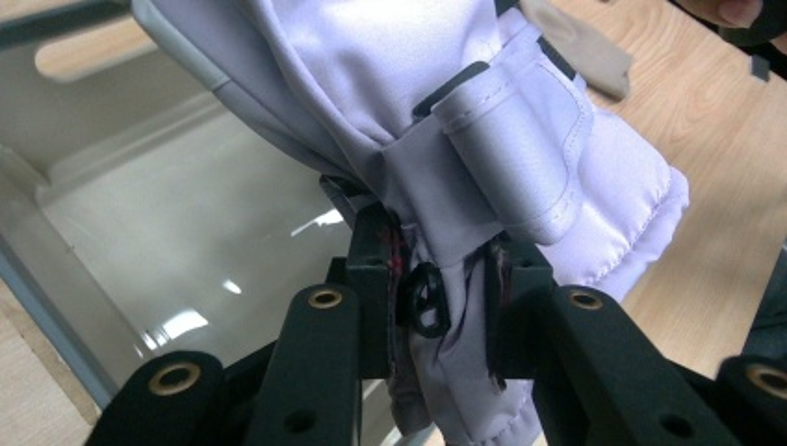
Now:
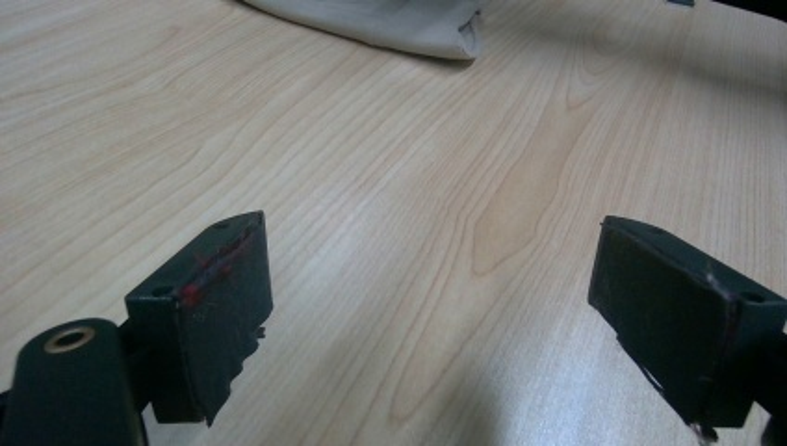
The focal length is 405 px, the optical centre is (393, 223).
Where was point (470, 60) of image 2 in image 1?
[622, 97]
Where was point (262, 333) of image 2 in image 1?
hidden
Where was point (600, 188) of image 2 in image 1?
hidden
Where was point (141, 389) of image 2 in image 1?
on the gripper
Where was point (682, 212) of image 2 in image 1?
[714, 212]
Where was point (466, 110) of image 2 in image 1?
hidden
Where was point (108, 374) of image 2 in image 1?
on the gripper
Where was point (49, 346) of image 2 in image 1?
on the gripper
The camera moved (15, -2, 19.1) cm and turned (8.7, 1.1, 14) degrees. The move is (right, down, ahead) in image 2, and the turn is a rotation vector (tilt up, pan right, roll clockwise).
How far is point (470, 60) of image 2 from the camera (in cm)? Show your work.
Same point in image 1: (622, 97)
Lens distortion: small
Without the rotation = (622, 97) rotated by (-8.7, -1.1, -14) degrees = (574, 115)
Shift in x = 574 − 470 = 104 px
Pixels from centre = 574 − 393 = 181 px
Depth = (focal length × move right − pixels from centre × move ahead) ÷ shift = (405 × 15 − 181 × 19.1) ÷ 104 = (6075 − 3457.1) ÷ 104 = 2617.9 ÷ 104 = 25.2 cm
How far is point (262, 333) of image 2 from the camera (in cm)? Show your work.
Same point in image 1: hidden, so can't triangulate
Depth ≈ 12.6 cm
